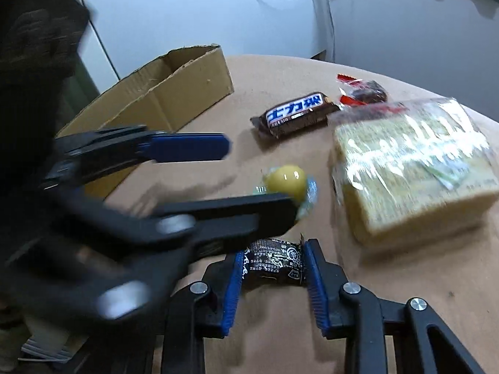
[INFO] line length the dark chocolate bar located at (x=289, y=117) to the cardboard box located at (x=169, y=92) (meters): 0.127
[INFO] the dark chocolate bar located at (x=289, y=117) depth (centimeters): 17.8
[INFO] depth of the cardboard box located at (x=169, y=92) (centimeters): 19.9
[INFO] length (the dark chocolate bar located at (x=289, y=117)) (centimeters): 6.8
